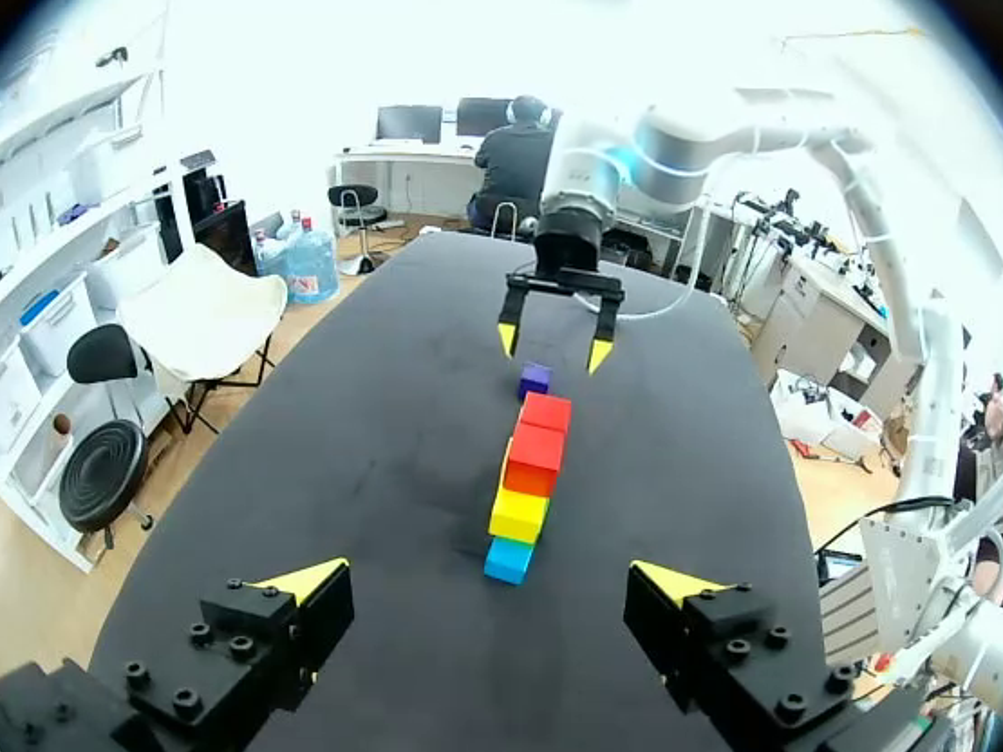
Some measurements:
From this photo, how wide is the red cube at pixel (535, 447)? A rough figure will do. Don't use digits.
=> three centimetres
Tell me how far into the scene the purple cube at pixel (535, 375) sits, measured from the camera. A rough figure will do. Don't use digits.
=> forty-two centimetres
